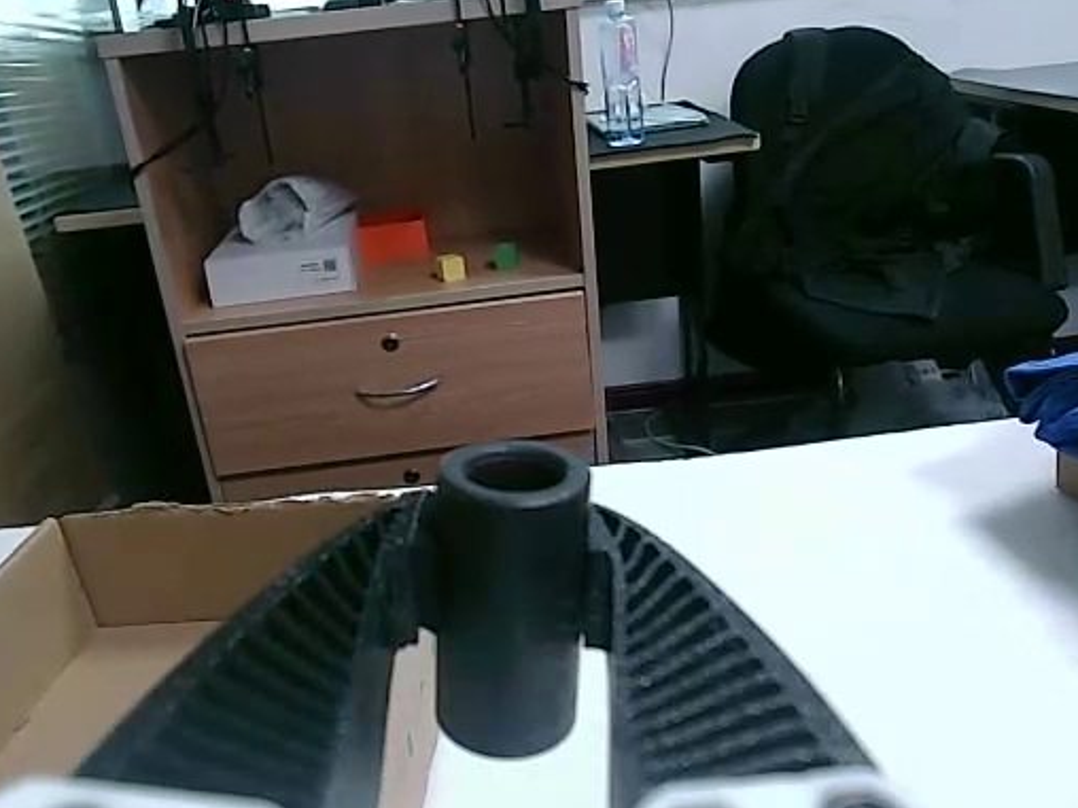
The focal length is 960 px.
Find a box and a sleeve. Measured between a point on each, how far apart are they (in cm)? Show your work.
Box: pixel (32, 650), depth ≈ 32.4 cm
Sleeve: pixel (510, 590), depth ≈ 12.3 cm
Offset in the image plane ≈ 17.4 cm
Depth offset = 32.4 − 12.3 = 20.1 cm
Straight-line distance = √(offset in the image plane² + depth offset²) = √(17.4² + 20.1²) = 26.6 cm
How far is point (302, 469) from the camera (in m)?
1.025
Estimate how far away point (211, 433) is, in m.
0.999
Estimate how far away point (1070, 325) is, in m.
1.580
